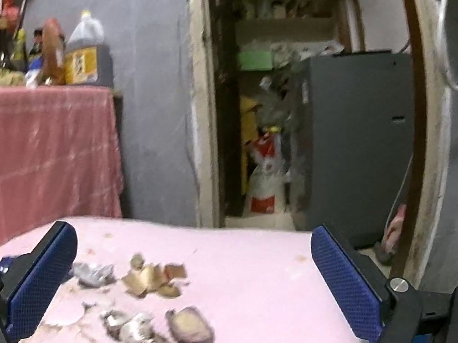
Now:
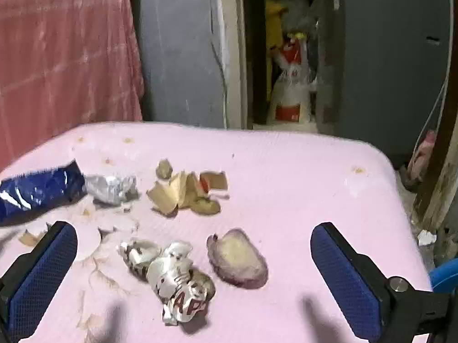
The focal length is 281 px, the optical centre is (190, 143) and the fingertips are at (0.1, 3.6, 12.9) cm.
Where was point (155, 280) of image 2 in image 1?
[125, 337]
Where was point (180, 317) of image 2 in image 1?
out of view
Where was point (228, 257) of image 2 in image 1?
[181, 325]
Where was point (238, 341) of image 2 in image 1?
out of view
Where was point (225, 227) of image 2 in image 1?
[183, 305]
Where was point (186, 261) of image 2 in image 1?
[149, 325]
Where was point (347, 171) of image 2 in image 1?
[291, 261]
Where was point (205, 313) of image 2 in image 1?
out of view
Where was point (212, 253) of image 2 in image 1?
[169, 323]
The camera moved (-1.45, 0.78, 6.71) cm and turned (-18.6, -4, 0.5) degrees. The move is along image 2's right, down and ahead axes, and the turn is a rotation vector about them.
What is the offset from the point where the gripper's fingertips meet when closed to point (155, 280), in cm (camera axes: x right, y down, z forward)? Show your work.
Match in image 1: (125, 337)
Lens distortion: too large to triangulate
Depth by eye: about 13.6 cm
Right of the camera: about -1.8 cm
Down from the camera: about 7.3 cm
Offset = (right, down, depth) - fingertips = (-1.8, 7.3, 13.6) - (0.1, 3.6, 12.9) = (-1.9, 3.7, 0.7) cm
If I closed now, would that point be between the fingertips? no
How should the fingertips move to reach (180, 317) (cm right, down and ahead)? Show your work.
Match in image 1: out of view, so can't triangulate
Depth by eye: about 11.9 cm
Right of the camera: about -0.5 cm
Down from the camera: about 8.6 cm
Offset = (right, down, depth) - fingertips = (-0.5, 8.6, 11.9) - (0.1, 3.6, 12.9) = (-0.6, 5.0, -1.0) cm
If I closed now, would that point be between the fingertips? no
